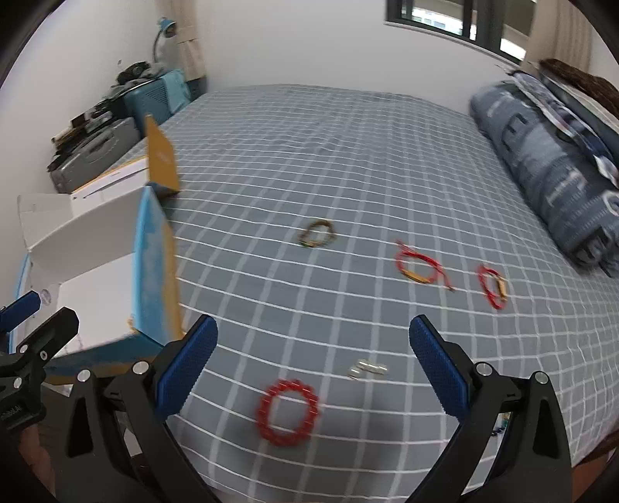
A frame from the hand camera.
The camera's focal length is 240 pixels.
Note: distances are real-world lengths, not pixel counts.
Query: distance the point at x=238, y=385 and the point at x=315, y=113
Result: Somewhere around 91.0 centimeters.
Query: Depth to the point at x=267, y=295, please.
Result: I'd say 31.2 centimeters.
Query: In this picture, how far from the camera is the point at x=315, y=113?
Result: Somewhere near 81.6 centimeters.
Query: What's the range from the camera to the point at x=439, y=360?
Result: Maybe 7.9 centimeters.
Query: does the camera sit more than 30 centimeters from the point at x=379, y=157
Yes or no?
Result: Yes
Query: camera to the point at x=238, y=385 distance pls
Result: I'd say 23.1 centimeters.
Query: The point at x=222, y=145 is it farther from camera than the point at x=190, y=167? Yes or no?
Result: Yes
